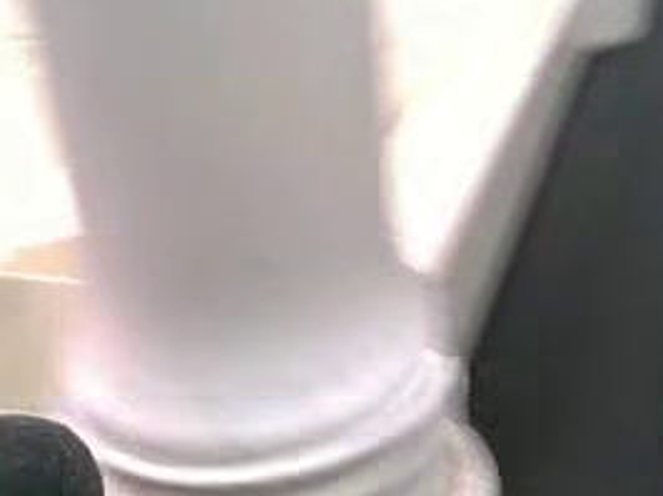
[request] In this picture, how far from the camera is the spot at <260, 270>?
[reply] Looking through the camera, the spot at <260, 270> is about 9.4 centimetres away.
[request] How far would I have to move to get from the spot at <260, 213> to the spot at <260, 270> in a straight line?
[reply] The spot at <260, 270> lies at a distance from the spot at <260, 213> of about 0.6 centimetres.
[request] Depth of the spot at <85, 474> from the viewer?
[reply] From the lens, the spot at <85, 474> is about 9.0 centimetres away.
[request] Looking at this photo, what's the depth of the spot at <260, 213>?
[reply] The depth of the spot at <260, 213> is 9.1 centimetres.
[request] Camera distance of the spot at <228, 185>?
[reply] The spot at <228, 185> has a depth from the camera of 8.9 centimetres.
